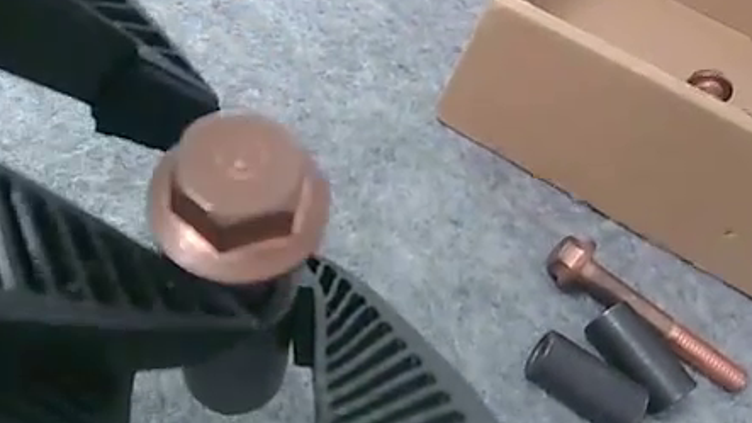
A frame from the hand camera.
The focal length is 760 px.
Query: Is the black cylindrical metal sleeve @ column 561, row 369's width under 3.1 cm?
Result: yes
